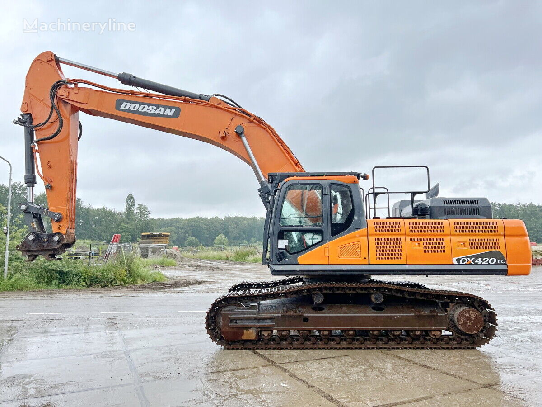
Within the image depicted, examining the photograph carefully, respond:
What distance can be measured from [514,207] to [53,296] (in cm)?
2086

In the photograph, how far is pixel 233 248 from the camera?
127 ft

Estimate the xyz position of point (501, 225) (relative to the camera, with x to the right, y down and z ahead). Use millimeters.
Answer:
(3550, 338, 6379)

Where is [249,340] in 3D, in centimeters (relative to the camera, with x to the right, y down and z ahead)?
(-32, 210, 632)

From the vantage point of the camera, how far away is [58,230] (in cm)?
732

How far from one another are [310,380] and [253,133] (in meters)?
4.48

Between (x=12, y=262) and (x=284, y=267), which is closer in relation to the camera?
(x=284, y=267)

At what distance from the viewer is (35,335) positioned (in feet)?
23.7

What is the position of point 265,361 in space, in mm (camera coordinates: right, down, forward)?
(-70, 2125, 5566)

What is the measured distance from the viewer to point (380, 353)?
19.5ft

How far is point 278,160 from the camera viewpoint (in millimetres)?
7566

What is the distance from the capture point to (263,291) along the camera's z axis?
22.1ft

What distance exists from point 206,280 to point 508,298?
11919 mm

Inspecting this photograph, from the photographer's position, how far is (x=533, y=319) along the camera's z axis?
866 centimetres

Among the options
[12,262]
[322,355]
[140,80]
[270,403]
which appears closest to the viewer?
[270,403]

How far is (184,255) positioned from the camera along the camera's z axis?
3781 cm

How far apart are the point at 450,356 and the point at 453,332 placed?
564 millimetres

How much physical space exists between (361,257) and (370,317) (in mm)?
898

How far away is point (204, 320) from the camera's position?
339 inches

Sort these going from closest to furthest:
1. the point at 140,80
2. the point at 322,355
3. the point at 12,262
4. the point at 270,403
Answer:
the point at 270,403 < the point at 322,355 < the point at 140,80 < the point at 12,262

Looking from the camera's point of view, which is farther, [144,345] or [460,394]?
[144,345]

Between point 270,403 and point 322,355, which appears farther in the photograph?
point 322,355

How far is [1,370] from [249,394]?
3340 millimetres
